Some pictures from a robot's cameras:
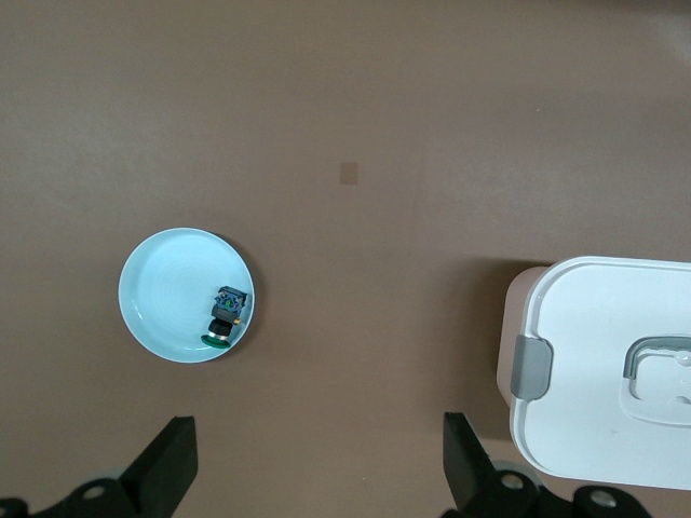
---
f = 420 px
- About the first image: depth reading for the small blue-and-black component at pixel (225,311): 54.8 centimeters
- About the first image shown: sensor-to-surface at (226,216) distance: 57.3 centimeters
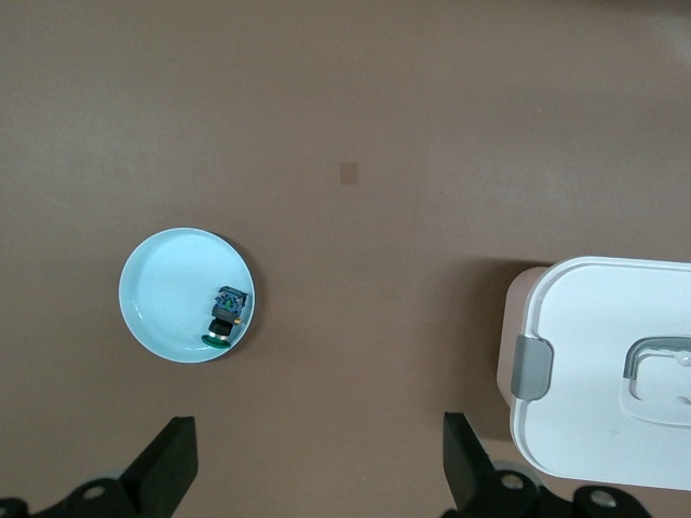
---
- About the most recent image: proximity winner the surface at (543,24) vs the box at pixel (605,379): the box at pixel (605,379)
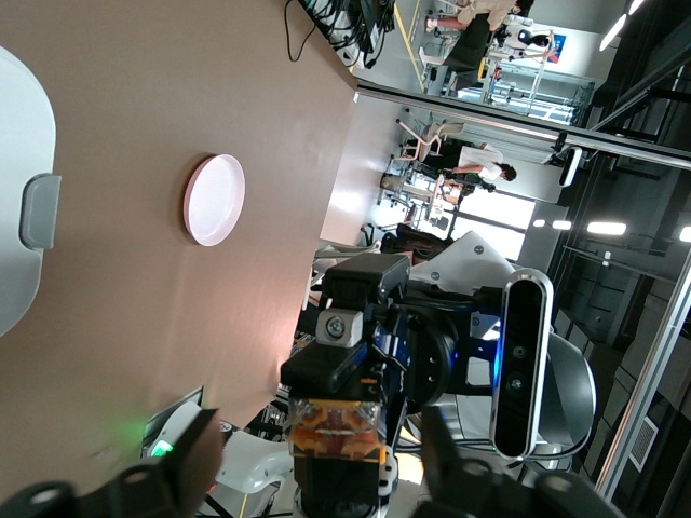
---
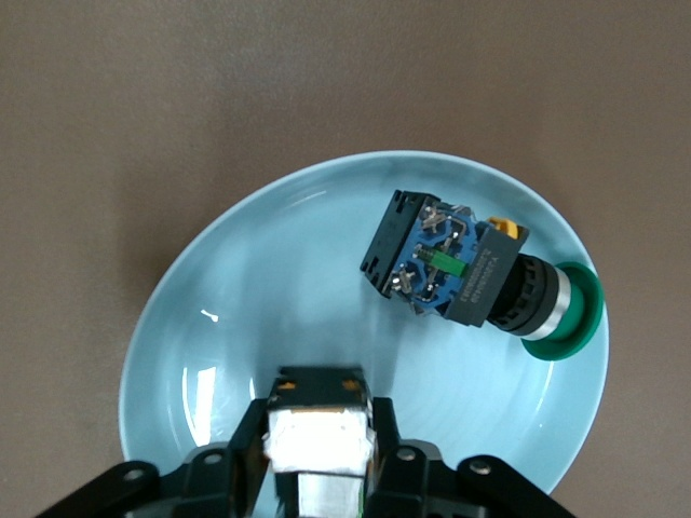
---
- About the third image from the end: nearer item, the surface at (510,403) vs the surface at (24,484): the surface at (510,403)
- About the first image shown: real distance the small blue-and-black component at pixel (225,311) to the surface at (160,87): 31.3 centimeters
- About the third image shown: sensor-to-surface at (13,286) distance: 37.0 centimeters
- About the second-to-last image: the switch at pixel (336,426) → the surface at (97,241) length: 56.3 centimeters
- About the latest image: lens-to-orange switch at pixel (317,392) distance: 14.2 centimeters
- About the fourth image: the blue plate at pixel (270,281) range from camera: 14.9 centimeters
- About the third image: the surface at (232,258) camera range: 100.3 centimeters
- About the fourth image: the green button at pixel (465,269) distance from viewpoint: 12.9 centimeters
